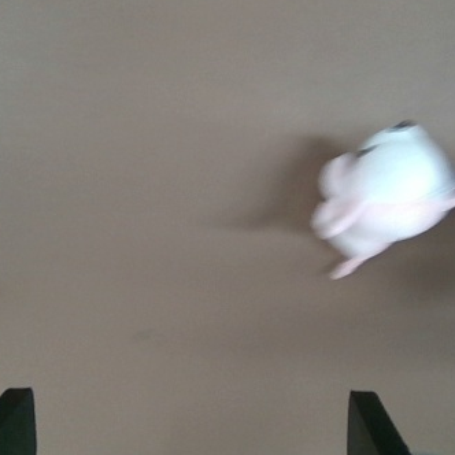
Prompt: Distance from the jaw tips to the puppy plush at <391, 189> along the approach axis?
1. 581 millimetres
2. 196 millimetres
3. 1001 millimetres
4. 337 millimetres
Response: 4

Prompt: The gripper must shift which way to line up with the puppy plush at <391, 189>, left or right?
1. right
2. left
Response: 1

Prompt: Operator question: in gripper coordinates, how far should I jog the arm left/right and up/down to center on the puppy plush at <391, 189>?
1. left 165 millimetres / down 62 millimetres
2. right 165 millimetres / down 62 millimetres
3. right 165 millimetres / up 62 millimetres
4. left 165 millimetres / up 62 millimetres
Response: 3

